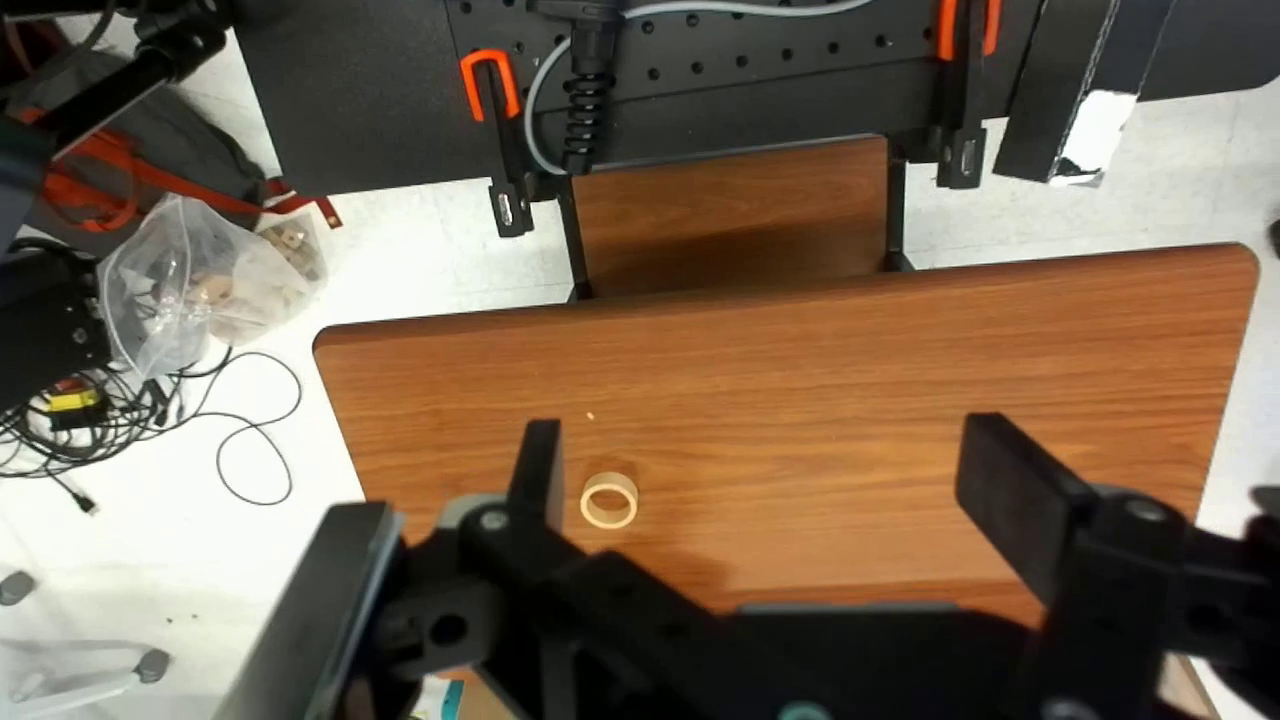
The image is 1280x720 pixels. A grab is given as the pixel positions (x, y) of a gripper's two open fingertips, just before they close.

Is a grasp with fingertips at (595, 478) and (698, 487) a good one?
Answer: No

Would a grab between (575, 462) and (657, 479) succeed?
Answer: No

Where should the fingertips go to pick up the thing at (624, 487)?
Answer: [[570, 488], [650, 505]]

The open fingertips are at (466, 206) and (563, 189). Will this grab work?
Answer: Yes

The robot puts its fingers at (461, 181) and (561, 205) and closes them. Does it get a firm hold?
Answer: Yes

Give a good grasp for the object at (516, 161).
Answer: [[463, 185], [554, 169]]

